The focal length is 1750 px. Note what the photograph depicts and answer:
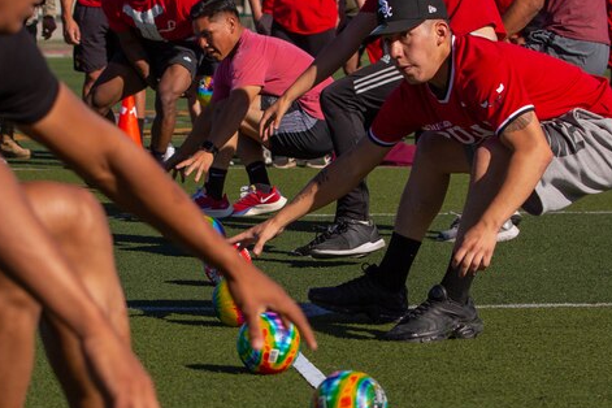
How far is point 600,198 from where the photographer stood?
12654mm

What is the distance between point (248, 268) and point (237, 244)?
2341 millimetres

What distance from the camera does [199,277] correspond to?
900 centimetres

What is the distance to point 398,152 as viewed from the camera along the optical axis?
14.7m

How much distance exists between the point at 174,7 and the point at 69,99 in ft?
26.5

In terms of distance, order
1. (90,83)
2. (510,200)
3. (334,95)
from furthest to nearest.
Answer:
(90,83)
(334,95)
(510,200)

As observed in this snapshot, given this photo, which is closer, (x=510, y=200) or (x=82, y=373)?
(x=82, y=373)

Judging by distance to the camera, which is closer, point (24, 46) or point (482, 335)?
point (24, 46)

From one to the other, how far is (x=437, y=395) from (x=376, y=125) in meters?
1.69

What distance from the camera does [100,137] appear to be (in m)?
3.88

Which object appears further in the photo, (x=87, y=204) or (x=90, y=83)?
(x=90, y=83)

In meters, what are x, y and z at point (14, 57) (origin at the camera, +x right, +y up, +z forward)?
(-0.62, 0.31, 3.70)

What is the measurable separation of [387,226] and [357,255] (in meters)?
1.47

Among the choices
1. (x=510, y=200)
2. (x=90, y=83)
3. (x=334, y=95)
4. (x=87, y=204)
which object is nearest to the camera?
(x=87, y=204)

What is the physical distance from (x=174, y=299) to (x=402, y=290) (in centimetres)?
121

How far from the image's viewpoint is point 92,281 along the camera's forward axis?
3.68 m

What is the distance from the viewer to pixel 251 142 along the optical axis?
1111 centimetres

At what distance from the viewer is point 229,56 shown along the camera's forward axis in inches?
420

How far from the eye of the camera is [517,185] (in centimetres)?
675

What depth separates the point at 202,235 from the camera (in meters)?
3.76

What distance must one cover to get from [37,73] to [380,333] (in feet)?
12.9

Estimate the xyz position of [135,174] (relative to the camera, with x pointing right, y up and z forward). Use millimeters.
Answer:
(-374, 64, 3841)

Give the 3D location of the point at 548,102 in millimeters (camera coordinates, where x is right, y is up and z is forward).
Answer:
(1029, 431, 7509)
